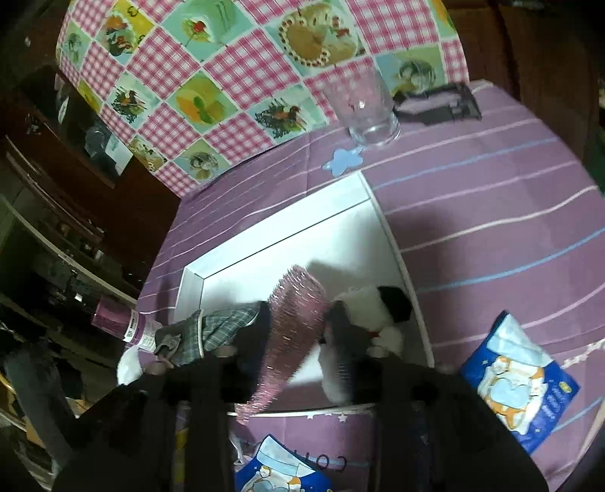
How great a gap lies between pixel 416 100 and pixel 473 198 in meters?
0.234

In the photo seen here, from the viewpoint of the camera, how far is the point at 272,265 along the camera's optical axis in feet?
0.868

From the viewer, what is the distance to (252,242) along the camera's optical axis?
28.1cm

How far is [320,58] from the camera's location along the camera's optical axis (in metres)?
0.271

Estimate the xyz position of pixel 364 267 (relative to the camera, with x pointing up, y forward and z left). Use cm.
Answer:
(-1.6, 19.9, -5.7)

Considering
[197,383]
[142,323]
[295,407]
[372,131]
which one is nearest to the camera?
[197,383]

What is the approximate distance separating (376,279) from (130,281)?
2635mm

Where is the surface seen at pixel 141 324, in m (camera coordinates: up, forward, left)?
(-0.117, 0.289, 0.248)

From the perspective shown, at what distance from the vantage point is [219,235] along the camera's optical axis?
39.3cm

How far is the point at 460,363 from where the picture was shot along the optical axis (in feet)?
0.372

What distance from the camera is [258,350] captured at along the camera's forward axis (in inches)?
3.21

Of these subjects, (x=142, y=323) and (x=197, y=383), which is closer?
(x=197, y=383)

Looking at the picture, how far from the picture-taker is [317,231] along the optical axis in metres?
0.255

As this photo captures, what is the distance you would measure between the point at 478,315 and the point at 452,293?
0.090ft

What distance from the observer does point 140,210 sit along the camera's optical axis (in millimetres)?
739

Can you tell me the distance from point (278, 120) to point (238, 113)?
7.9 centimetres

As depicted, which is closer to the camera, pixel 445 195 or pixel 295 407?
pixel 295 407
